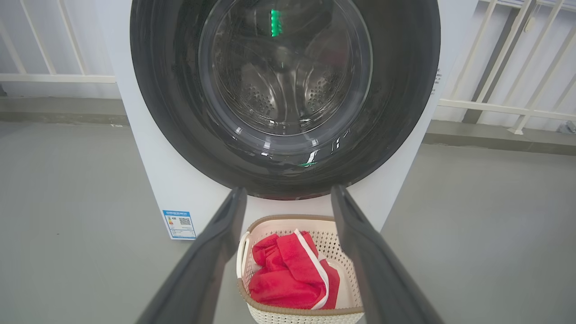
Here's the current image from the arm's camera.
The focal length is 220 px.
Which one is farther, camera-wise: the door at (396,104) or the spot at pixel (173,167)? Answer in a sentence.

Between the door at (396,104) and the spot at pixel (173,167), the one lying at greater depth is the spot at pixel (173,167).

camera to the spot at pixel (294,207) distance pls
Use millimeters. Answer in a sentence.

Along the camera's viewing axis, the spot at pixel (294,207) is 568mm out.

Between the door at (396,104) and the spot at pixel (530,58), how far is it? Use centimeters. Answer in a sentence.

Taking depth into account, the spot at pixel (530,58) and the door at (396,104) are 166.4cm apart.

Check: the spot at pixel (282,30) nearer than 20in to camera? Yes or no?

Yes

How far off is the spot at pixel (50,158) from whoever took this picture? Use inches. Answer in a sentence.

The distance between the lens and the spot at pixel (50,158) is 37.4in.

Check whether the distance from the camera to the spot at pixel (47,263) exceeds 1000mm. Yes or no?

No

